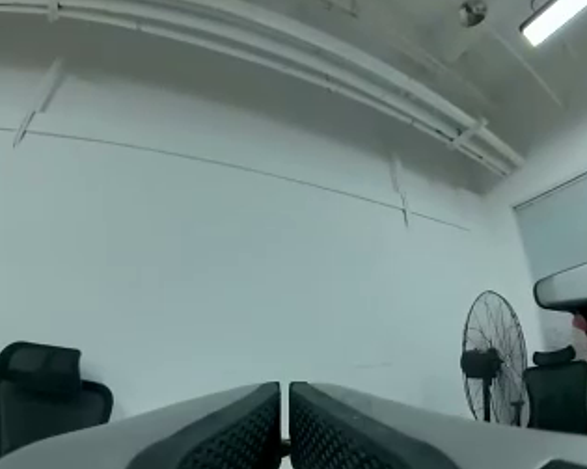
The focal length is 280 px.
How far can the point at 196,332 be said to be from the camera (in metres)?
1.31

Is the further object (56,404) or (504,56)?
(504,56)

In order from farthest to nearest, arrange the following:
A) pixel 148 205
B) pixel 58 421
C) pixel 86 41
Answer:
pixel 86 41
pixel 148 205
pixel 58 421

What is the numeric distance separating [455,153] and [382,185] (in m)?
1.75

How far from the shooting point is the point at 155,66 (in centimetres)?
188.0

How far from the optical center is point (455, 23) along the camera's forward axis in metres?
2.49

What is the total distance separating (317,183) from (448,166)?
2.01m

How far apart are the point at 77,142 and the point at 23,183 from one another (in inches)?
15.20

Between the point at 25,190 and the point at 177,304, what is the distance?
3.405ft

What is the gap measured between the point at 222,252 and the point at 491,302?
168.2 cm

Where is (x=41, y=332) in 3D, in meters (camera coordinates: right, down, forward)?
(-1.133, 0.435, 0.997)

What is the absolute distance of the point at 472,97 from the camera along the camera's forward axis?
9.358ft

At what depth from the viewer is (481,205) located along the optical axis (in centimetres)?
313.5

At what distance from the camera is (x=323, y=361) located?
5.007 ft

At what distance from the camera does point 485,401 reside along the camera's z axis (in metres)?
1.44

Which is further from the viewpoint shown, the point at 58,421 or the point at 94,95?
the point at 94,95

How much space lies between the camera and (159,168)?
155.9 cm

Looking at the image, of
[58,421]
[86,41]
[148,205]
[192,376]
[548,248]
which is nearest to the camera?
[58,421]

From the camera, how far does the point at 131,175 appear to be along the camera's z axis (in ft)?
4.81

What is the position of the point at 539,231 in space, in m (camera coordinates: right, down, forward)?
(2.641, -0.048, 2.549)

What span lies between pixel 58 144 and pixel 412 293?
2544mm

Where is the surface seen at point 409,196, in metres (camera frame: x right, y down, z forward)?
(1.049, -0.351, 2.503)

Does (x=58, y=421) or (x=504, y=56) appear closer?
(x=58, y=421)
